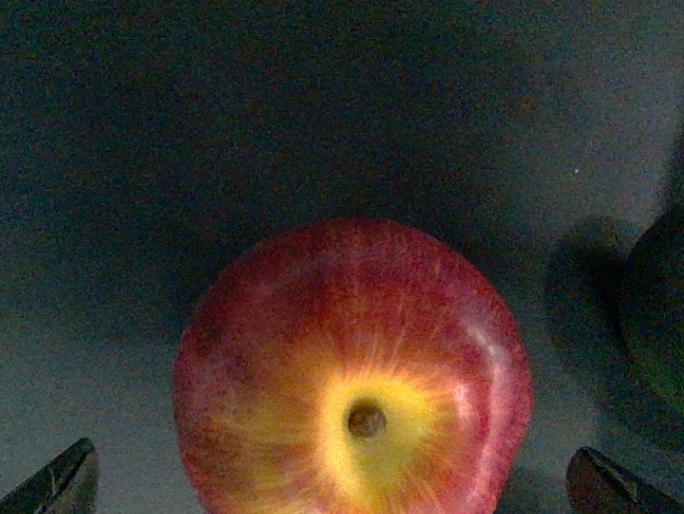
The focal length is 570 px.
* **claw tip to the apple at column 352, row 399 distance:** 1.2 cm
